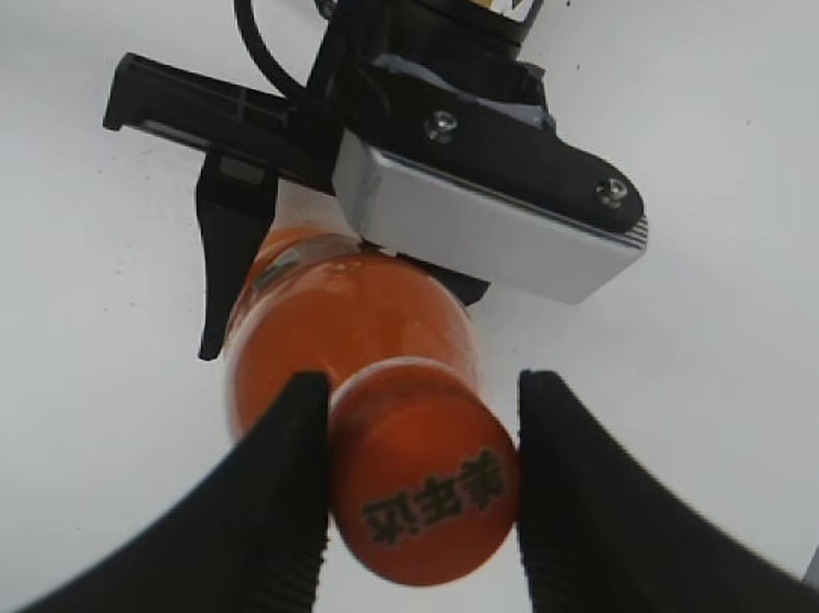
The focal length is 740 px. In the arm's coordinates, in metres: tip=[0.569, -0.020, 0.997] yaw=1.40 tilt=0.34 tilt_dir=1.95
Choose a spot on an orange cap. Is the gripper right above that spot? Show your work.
Orange cap: pixel (422, 491)
Spot straight below the gripper: (427, 429)
Offset right in the image ≈ -0.005 m
Offset up in the image ≈ -0.004 m
Image right, in the arm's axes = (cos(yaw), sin(yaw)) = (cos(1.40), sin(1.40)) = (0.170, 0.985)
Image up, in the arm's axes = (-sin(yaw), cos(yaw)) = (-0.985, 0.170)
Move = offset right · image right + offset up · image up = -0.005 · (0.170, 0.985) + (-0.004) · (-0.985, 0.170) = (0.003, -0.006) m
New position = tip + move = (0.569, -0.020) + (0.003, -0.006) = (0.572, -0.026) m
Length of the move = √(0.003² + (-0.006)²) = 0.007 m
Lined up (within 0.02 m)? 0.007 < 0.02, so yes
